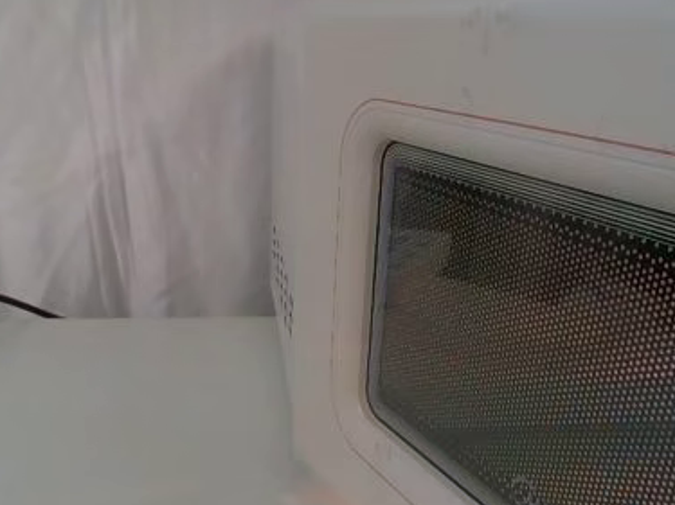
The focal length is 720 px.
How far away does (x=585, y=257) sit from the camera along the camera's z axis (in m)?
0.200

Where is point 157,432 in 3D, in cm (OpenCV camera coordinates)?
(-11.3, 11.3, 43.7)

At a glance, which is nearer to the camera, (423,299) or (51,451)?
(423,299)

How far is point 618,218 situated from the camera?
0.620 feet

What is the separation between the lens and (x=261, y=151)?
0.659 metres

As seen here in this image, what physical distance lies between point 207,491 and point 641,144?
0.959 ft

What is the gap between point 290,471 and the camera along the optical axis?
0.398 m

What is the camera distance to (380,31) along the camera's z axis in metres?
0.274

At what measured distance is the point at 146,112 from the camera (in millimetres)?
634

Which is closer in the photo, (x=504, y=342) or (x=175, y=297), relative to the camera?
(x=504, y=342)

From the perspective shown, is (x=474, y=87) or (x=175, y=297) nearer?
(x=474, y=87)

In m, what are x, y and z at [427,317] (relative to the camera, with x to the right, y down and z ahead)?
(0.033, 0.024, 0.268)

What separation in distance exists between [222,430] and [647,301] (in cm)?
31.6

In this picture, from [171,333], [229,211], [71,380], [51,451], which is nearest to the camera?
[51,451]

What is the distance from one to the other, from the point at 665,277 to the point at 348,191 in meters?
0.152

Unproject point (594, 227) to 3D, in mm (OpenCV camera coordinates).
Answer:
(70, -7, 196)

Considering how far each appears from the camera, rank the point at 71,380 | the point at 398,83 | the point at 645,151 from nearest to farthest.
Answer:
1. the point at 645,151
2. the point at 398,83
3. the point at 71,380

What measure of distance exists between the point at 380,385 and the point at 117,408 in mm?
237

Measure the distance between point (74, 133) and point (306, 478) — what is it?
0.394 metres

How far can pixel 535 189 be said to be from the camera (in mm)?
214

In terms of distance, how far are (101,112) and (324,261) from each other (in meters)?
0.382

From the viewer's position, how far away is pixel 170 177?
25.66 inches

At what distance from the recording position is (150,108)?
0.633 m
